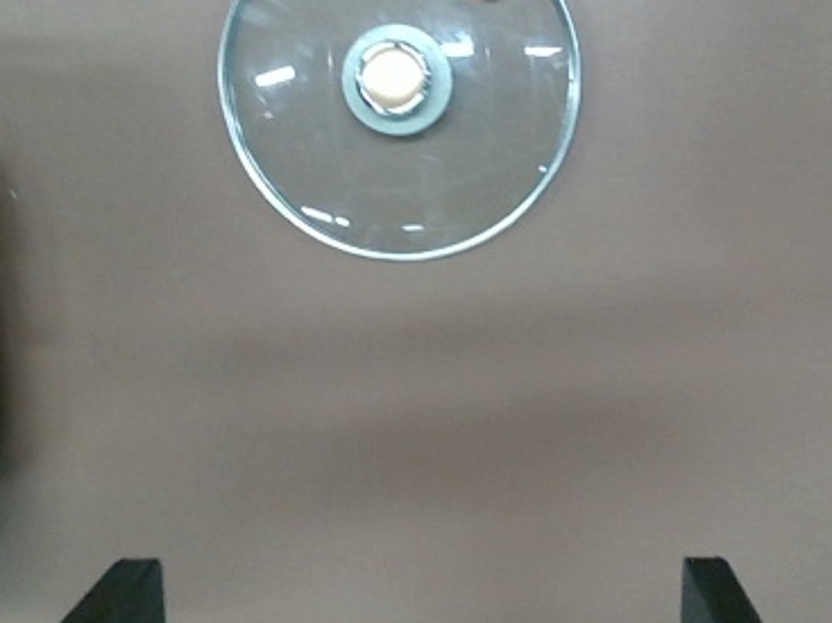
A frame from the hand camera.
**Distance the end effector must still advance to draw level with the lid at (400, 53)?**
The lid at (400, 53) is 15.3 inches ahead.

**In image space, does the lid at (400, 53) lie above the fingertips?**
Yes.

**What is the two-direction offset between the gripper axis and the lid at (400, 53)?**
Needs 1.6 inches left and 5.8 inches up to point at the lid at (400, 53).

